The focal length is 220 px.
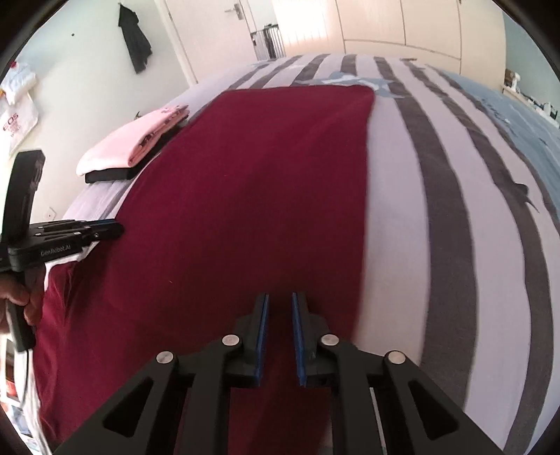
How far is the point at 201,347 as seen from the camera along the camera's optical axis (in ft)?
0.361

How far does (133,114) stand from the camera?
4.492 ft

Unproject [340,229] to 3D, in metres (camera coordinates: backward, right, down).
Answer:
(-0.136, 0.039, -0.006)

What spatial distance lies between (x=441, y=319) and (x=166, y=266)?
187 millimetres

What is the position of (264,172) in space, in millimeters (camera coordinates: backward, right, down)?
(-179, -14, -58)

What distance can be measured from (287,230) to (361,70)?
50.7 centimetres

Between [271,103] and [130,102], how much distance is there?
1.958 metres

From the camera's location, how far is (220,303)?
0.406 feet

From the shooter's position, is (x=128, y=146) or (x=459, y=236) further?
(x=128, y=146)

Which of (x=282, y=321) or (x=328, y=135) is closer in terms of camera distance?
(x=282, y=321)

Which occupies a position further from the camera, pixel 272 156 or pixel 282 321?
pixel 272 156

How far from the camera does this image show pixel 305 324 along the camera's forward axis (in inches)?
3.44

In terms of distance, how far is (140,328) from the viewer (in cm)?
12.0

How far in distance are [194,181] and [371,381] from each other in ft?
0.681

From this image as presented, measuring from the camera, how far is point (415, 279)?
10.8 cm

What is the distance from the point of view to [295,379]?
0.093 meters

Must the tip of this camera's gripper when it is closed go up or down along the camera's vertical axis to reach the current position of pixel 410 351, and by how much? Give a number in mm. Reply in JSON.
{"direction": "down", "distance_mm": 22}

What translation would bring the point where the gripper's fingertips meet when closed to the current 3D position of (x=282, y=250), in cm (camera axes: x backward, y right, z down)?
(-0.7, 0.0, -3.0)

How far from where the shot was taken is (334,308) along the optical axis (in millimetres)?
110

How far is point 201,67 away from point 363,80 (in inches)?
90.97

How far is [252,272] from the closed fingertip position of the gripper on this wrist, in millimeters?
24

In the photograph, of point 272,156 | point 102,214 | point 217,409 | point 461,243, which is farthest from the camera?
point 102,214

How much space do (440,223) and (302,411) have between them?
0.149 m

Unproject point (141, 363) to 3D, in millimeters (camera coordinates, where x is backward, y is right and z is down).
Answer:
(-106, -94, 84)

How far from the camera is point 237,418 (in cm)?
8.5

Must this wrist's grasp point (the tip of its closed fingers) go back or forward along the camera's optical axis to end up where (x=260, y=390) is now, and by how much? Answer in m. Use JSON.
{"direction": "back", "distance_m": 0.037}

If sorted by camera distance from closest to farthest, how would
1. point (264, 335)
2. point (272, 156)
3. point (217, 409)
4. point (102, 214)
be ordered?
1. point (217, 409)
2. point (264, 335)
3. point (272, 156)
4. point (102, 214)
